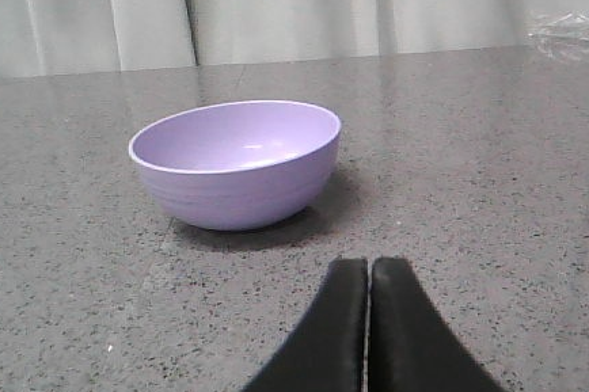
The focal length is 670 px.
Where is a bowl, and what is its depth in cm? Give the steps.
Position in the image: (225, 185)
Edges: (136, 165), (334, 165)
Size in the image = 334 − 136 = 198 px
Physical size ≈ 11.6 cm
Depth = focal length × physical size ÷ size in the image = 670 × 11.6 ÷ 198 = 39.3 cm
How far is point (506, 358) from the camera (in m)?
0.302
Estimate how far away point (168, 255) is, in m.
0.404
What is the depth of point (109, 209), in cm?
46.9
